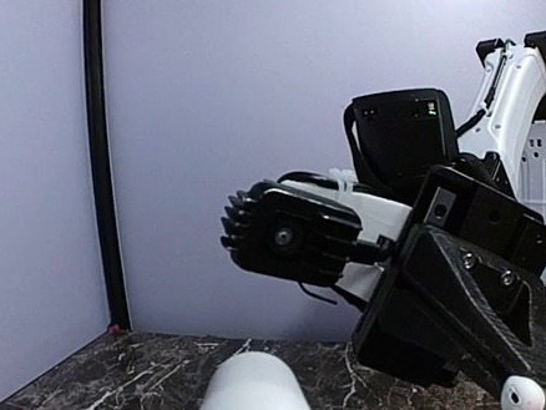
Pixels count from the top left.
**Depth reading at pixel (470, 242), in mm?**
179 mm.

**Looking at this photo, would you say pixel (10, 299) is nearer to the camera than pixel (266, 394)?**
No.

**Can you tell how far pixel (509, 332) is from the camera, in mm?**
122 mm.

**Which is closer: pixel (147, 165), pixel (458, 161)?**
Pixel (458, 161).

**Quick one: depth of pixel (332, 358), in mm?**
636 mm.

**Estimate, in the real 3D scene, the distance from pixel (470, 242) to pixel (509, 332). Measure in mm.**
63 mm.

